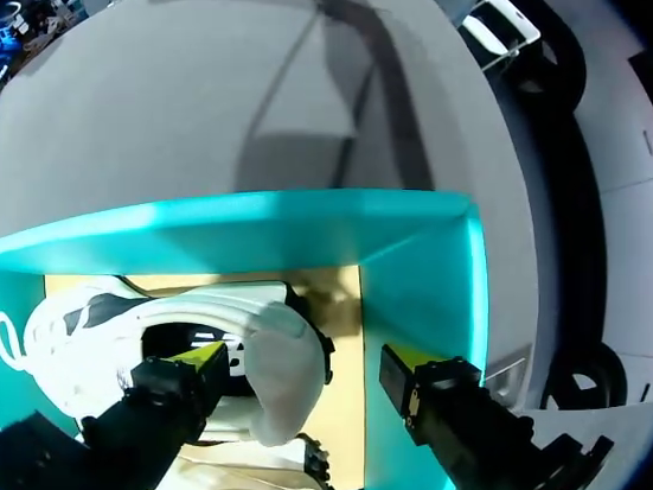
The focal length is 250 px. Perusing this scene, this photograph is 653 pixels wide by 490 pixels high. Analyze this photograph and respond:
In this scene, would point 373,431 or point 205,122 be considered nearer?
point 373,431

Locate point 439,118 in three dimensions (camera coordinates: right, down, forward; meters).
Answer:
(0.140, -0.157, 0.259)

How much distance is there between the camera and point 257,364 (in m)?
0.080

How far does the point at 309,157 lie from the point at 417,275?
15.3cm

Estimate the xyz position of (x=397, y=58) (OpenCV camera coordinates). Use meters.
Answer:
(0.100, -0.253, 0.262)

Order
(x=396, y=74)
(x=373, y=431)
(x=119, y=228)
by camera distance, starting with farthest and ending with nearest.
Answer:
(x=396, y=74), (x=373, y=431), (x=119, y=228)

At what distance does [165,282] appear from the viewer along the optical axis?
17.8cm

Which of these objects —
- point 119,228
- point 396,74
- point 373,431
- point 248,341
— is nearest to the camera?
point 119,228

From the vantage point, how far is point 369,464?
175 millimetres

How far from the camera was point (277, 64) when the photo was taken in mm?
230

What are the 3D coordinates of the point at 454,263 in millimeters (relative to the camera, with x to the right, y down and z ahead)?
(51, 7, 90)

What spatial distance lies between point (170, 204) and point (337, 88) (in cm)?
24.4

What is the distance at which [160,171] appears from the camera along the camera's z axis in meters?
0.195

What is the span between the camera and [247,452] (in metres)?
0.158

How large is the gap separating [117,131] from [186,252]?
0.233 metres

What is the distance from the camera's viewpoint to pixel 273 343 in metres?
0.091

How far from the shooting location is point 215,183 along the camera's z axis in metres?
0.204

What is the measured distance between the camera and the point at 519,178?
280 mm

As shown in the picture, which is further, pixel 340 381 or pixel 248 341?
pixel 340 381

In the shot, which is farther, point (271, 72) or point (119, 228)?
point (271, 72)

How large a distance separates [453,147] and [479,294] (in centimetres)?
24.2

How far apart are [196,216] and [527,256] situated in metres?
0.378

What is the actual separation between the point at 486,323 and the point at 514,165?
333mm
